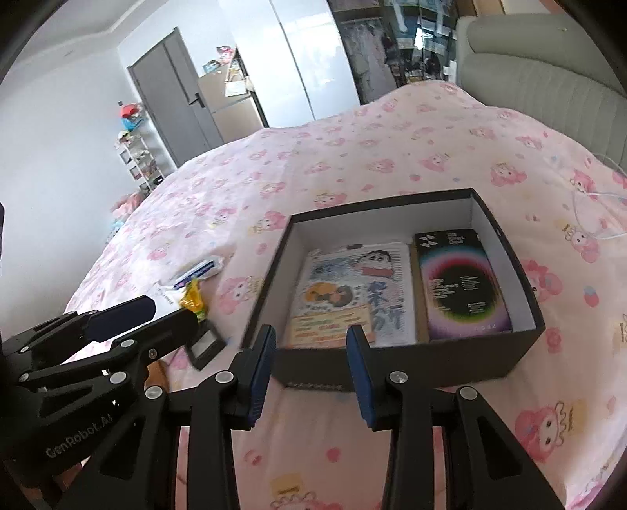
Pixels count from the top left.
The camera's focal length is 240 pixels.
**What's the front-to-back distance from the spot at pixel (441, 382) to the spot at pixel (376, 330), relative to the camera? Answer in a sentence.**
That's about 7.6 centimetres.

**Could you check which is nearer to the camera, the spot at pixel (472, 428) or the black box at (412, 365)? Answer in a sentence.**
The closer one is the spot at pixel (472, 428).

**How much extra distance from the camera does the spot at pixel (130, 150) have compared with the spot at pixel (201, 258)? Tell me briefly.**
Approximately 129.8 centimetres.

**how far away is the spot at pixel (208, 126) from the camera in this shot
Tell me briefly.**
Approximately 223.2 centimetres.

**What depth would a depth sensor at the camera report for the spot at pixel (347, 133)? Tell me briefly.**
Approximately 87.7 centimetres.

**Measure the straight-line distance from the spot at pixel (441, 382) to the black box at (412, 365). Tell me briefly.**
Around 4.7 centimetres.

